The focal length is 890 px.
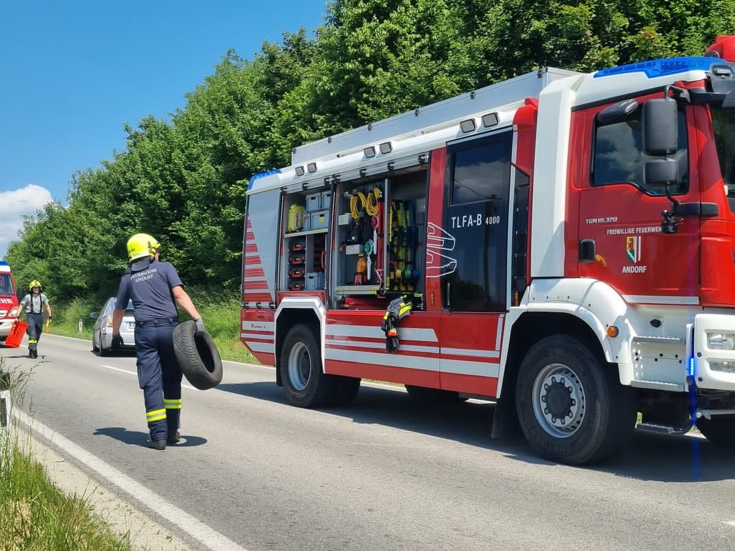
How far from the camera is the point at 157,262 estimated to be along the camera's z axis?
8507 mm

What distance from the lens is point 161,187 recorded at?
124ft

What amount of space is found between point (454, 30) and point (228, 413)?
42.1 feet

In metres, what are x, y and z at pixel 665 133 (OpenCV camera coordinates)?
(2.15, -1.03, 6.60)

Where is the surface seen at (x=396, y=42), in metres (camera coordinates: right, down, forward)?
(0.79, -6.53, 25.13)

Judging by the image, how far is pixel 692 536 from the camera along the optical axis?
5.27 meters

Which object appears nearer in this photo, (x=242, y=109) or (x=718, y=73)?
(x=718, y=73)

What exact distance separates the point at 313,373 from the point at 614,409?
15.8ft

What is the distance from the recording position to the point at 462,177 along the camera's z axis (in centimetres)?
887

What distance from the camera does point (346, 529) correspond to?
5.41m

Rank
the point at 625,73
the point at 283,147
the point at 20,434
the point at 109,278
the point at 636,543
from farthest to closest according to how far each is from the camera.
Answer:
the point at 109,278, the point at 283,147, the point at 20,434, the point at 625,73, the point at 636,543

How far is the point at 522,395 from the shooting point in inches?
312

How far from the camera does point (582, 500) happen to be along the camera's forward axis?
20.3 feet

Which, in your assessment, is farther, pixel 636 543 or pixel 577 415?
pixel 577 415

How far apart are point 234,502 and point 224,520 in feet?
1.58

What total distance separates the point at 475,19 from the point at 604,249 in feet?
42.8

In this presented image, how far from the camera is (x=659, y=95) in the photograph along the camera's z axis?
706cm

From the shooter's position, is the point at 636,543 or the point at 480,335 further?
the point at 480,335

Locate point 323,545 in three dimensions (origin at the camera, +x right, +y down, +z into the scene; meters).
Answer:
(-0.26, 1.56, 5.10)

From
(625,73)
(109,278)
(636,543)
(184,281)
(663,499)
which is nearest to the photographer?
(636,543)

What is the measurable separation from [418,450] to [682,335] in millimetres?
2671

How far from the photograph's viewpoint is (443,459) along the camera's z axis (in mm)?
7718

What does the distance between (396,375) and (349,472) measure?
8.63 feet
